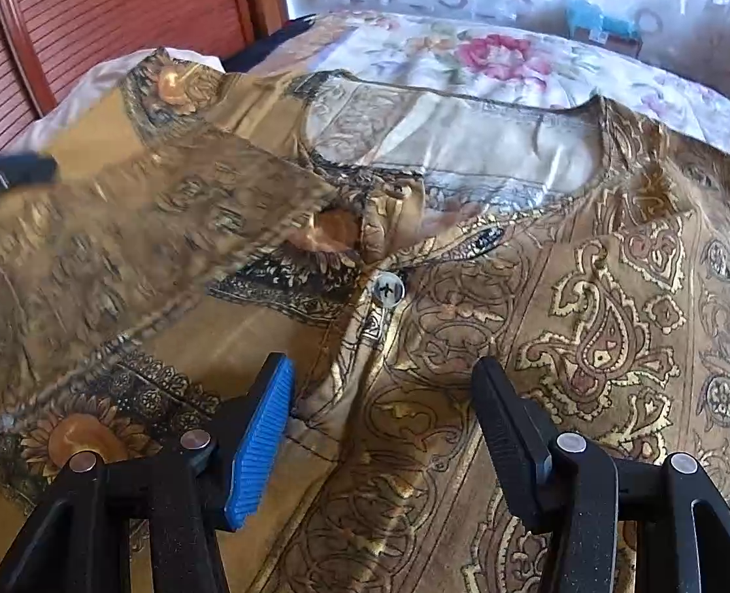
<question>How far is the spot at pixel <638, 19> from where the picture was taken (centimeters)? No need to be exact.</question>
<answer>113cm</answer>
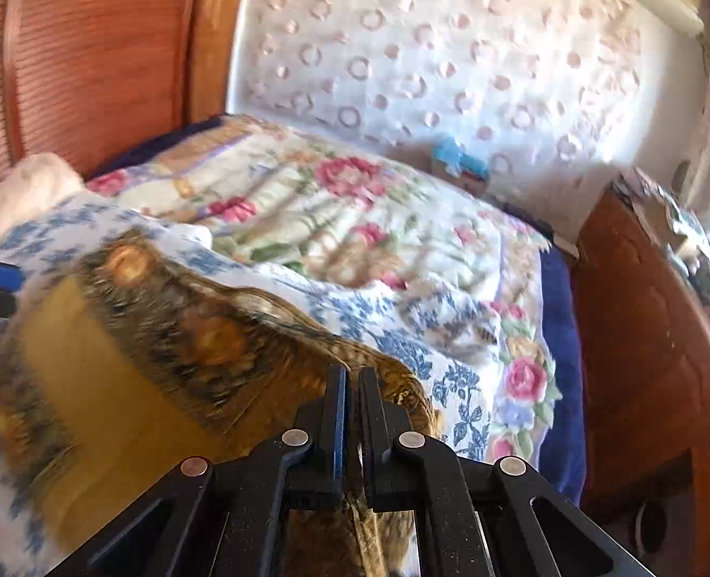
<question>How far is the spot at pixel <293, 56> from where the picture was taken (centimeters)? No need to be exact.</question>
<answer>160cm</answer>
